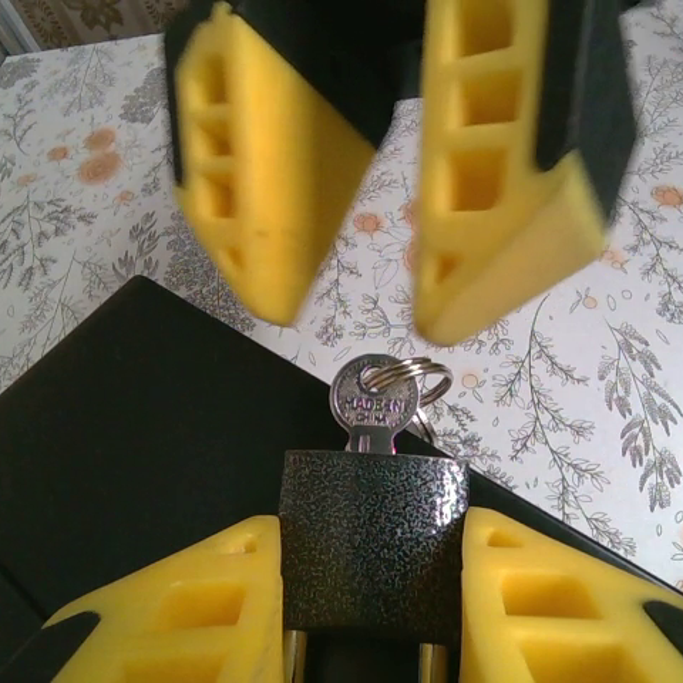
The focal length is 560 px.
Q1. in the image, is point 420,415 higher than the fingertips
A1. Yes.

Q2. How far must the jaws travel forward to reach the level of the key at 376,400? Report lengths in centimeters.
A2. Roughly 1.8cm.

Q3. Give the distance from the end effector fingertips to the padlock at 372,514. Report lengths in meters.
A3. My estimate: 0.010m.

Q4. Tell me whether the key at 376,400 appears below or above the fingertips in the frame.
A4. In the frame, the key at 376,400 is above the fingertips.

